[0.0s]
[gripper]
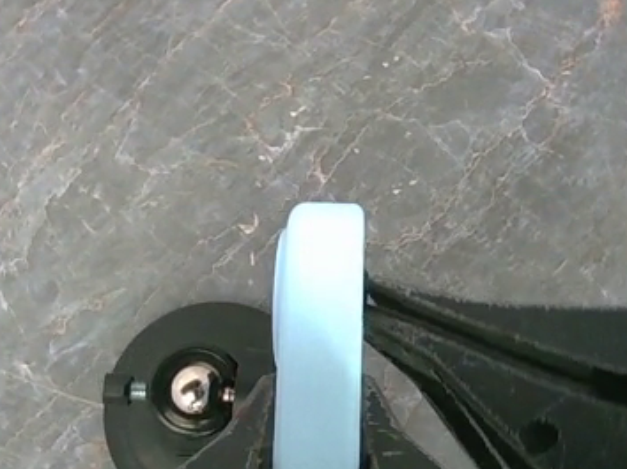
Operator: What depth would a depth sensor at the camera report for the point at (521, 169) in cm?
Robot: 38.9
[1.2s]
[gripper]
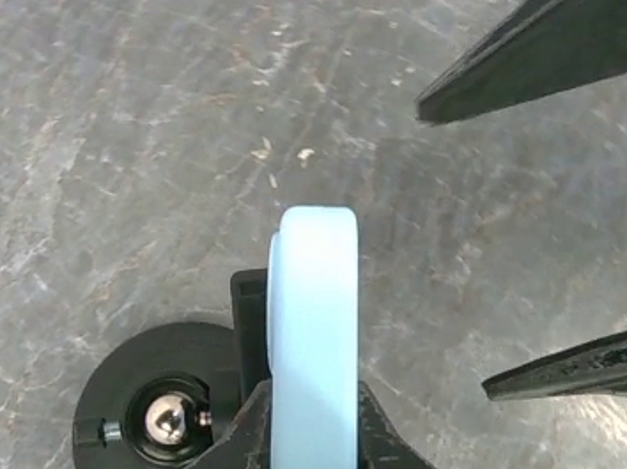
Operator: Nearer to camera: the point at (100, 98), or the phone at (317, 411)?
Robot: phone at (317, 411)
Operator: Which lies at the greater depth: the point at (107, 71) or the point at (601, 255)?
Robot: point at (107, 71)
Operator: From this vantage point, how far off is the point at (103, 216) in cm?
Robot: 39.6
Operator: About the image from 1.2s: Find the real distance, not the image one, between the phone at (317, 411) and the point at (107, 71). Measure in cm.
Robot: 36.4
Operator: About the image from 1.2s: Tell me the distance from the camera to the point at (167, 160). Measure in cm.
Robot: 39.9
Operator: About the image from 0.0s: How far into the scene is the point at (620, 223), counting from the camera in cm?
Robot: 37.5
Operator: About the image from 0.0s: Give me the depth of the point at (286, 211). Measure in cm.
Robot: 39.1
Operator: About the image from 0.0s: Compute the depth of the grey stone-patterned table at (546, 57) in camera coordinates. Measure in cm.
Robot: 40.7
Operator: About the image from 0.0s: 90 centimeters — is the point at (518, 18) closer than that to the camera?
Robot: yes
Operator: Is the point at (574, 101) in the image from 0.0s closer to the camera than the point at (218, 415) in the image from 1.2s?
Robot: no
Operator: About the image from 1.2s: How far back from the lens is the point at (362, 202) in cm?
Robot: 38.1
